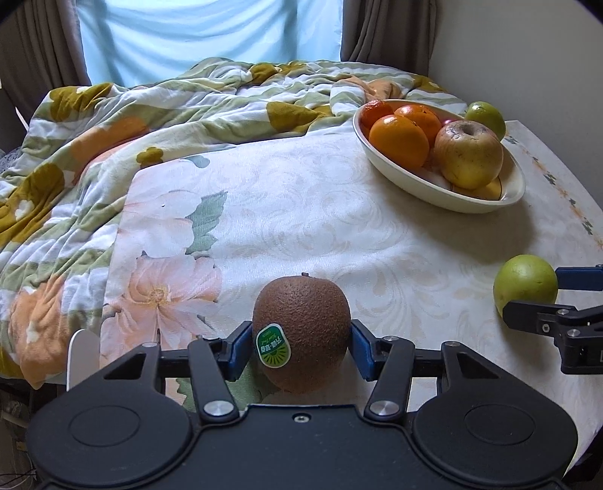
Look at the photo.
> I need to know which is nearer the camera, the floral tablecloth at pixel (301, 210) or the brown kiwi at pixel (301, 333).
The brown kiwi.
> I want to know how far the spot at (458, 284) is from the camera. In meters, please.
0.184 m.
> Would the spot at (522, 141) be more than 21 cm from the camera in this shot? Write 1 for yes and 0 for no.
1
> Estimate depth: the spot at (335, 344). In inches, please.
4.9 in.
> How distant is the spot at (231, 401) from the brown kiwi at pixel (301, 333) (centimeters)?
5.9 cm.
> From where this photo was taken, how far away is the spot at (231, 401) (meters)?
0.064 m.
